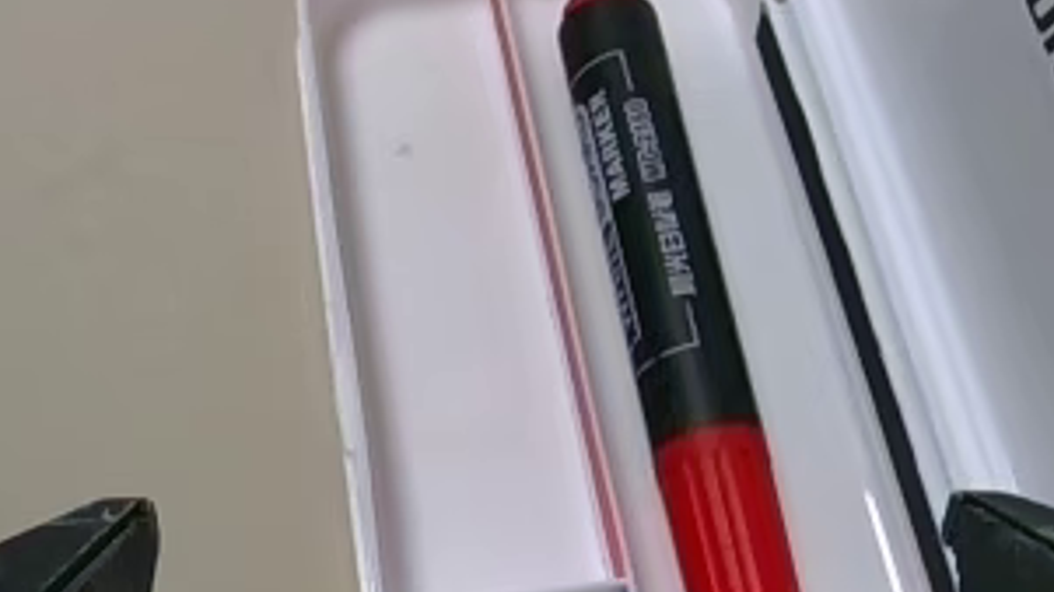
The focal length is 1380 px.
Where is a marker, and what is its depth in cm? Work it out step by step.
Location: (698, 401)
Endpoints: (626, 328), (728, 304)
Size in pixels = sqrt((728 - 626)**2 + (328 - 304)**2) = 105 px
True size ~ 1.6 cm
Distance from the camera = focal length * true size / size in pixels = 1380 * 1.6 / 105 = 21.0 cm
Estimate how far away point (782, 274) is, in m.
0.231
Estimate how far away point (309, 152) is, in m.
0.246
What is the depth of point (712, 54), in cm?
25.2
